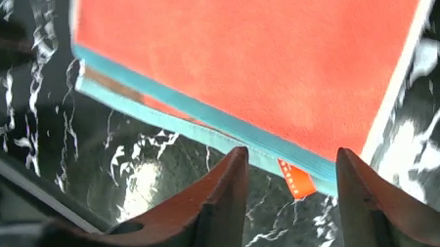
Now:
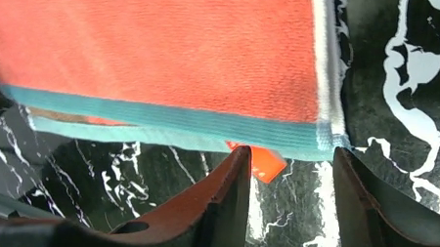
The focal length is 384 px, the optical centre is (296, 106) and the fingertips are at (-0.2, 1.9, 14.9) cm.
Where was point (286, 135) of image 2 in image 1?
[329, 170]
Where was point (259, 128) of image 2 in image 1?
[310, 158]
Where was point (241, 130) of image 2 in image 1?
[294, 155]
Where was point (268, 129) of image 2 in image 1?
[316, 161]
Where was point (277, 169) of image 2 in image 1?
[308, 191]
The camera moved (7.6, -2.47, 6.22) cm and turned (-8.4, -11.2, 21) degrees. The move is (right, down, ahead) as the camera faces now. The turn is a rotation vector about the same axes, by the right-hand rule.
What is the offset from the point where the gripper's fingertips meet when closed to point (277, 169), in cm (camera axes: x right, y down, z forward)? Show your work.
Same point in image 1: (308, 191)
Lens distortion: small
Corrected for the turn = (308, 191) rotated by (8.4, 11.2, -21) degrees = (402, 112)
Shift in x = 402 − 277 = 125 px
Pixels from centre = 402 − 296 = 106 px
Depth = (focal length × move right − pixels from centre × move ahead) / shift = (384 × 7.6 − 106 × 6.22) / 125 = (2918.4 − 659.32) / 125 = 2259.08 / 125 = 18.1 cm
Right of the camera = (x − centre x) × depth / focal length = (277 − 296) × 18.1 / 384 = -0.9 cm
Down from the camera = (y − centre y) × depth / focal length = (169 − 106) × 18.1 / 384 = 3.0 cm
From the fingertips = (right, down, depth) − fingertips = (-0.9, 3.0, 18.1) − (-0.2, 1.9, 14.9) = (-0.7, 1.1, 3.2) cm
If I closed now, would that point be between the fingertips? no
